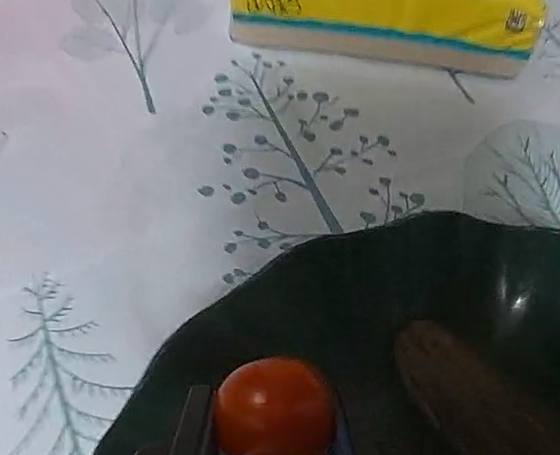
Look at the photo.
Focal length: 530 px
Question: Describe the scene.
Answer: A dark green dish with a wavy rim sits on a pale surface printed with grey-green trees. In it are a shiny red tomato, close to the gripper, and a long brownish item on the right. Part of a yellow item with a blue stripe shows at the top.

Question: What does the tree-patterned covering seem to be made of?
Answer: It looks like smooth plastic or coated fabric.

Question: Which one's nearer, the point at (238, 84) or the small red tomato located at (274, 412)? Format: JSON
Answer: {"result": "small red tomato located at (274, 412)"}

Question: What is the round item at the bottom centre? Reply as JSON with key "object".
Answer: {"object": "tomato"}

